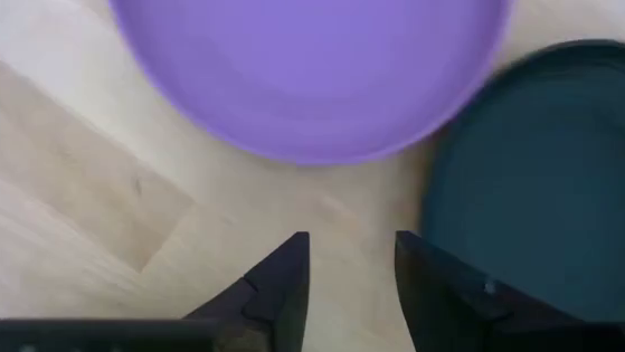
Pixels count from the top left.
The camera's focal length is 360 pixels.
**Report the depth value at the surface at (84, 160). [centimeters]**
18.3 centimeters

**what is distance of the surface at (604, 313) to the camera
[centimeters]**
20.6 centimeters

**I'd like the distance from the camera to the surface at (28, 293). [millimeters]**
184 millimeters

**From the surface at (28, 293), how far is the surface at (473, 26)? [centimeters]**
26.2 centimeters

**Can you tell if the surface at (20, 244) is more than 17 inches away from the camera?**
nope

